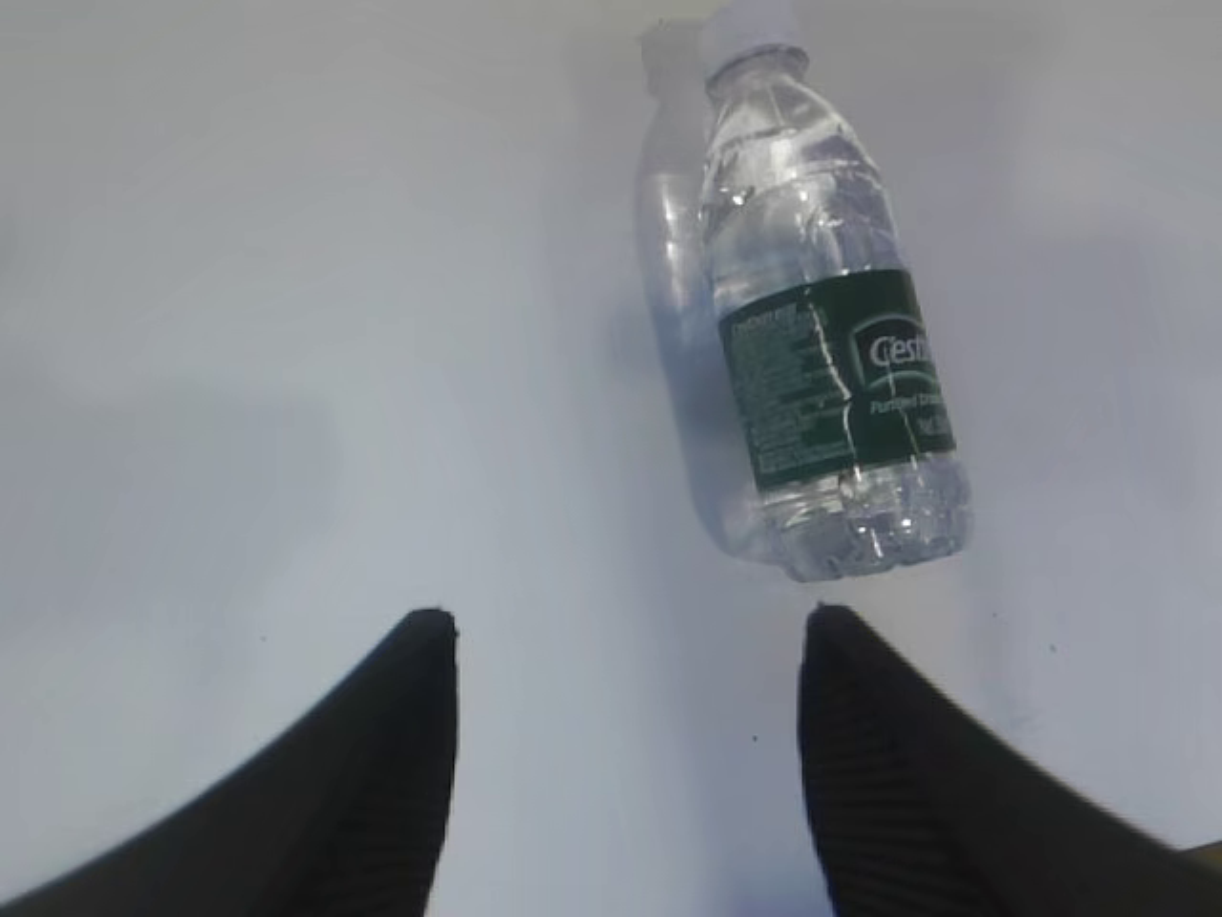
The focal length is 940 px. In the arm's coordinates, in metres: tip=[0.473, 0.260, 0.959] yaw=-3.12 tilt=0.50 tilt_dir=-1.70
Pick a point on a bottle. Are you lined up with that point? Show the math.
Bottle: at (837, 392)
Where the gripper would land: (574, 595)
Gap right in the image ≈ 0.069 m
Gap up in the image ≈ 0.060 m
Image right, in the arm's axes = (cos(yaw), sin(yaw)) = (cos(-3.12), sin(-3.12)) = (-1.000, -0.022)
Image up, in the arm's axes = (-sin(yaw), cos(yaw)) = (0.022, -1.000)
Move = gap right × image right + gap up × image up = 0.069 × (-1.000, -0.022) + 0.060 × (0.022, -1.000) = (-0.068, -0.062) m
Goal = tip + move = (0.473, 0.260) + (-0.068, -0.062) = (0.405, 0.198) m
Length of the move = √((-0.068)² + (-0.062)²) = 0.092 m
Lined up (within 0.02 m)? 0.092 ≥ 0.02, so no
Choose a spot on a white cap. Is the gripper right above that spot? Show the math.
White cap: at (728, 33)
Where the gripper would land: (574, 595)
Gap right in the image ≈ 0.044 m
Gap up in the image ≈ 0.173 m
Image right, in the arm's axes = (cos(yaw), sin(yaw)) = (cos(-3.12), sin(-3.12)) = (-1.000, -0.022)
Image up, in the arm's axes = (-sin(yaw), cos(yaw)) = (0.022, -1.000)
Move = gap right × image right + gap up × image up = 0.044 × (-1.000, -0.022) + 0.173 × (0.022, -1.000) = (-0.040, -0.174) m
Goal = tip + move = (0.473, 0.260) + (-0.040, -0.174) = (0.433, 0.086) m
Length of the move = √((-0.040)² + (-0.174)²) = 0.179 m
Lined up (within 0.02 m)? 0.179 ≥ 0.02, so no
